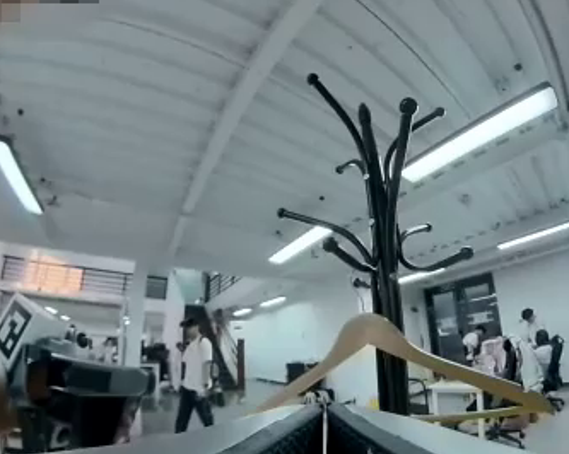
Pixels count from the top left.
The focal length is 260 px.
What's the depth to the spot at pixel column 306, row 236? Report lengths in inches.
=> 113.6 inches.
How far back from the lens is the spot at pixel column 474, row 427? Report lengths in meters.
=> 1.975 meters.
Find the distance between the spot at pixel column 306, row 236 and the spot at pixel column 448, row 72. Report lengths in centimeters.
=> 202.8 centimeters.
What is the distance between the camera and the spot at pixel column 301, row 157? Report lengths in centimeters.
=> 240.6 centimeters.
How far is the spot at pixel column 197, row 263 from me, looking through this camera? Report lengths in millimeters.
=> 4206 millimeters.
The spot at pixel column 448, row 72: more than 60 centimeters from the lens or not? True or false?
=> True.
